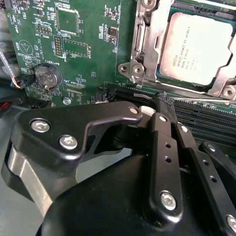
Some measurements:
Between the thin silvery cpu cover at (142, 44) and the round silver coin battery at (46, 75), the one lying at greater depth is the round silver coin battery.
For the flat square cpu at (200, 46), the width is 4.3 cm.
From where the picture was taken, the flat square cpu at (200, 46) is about 12.6 cm away.
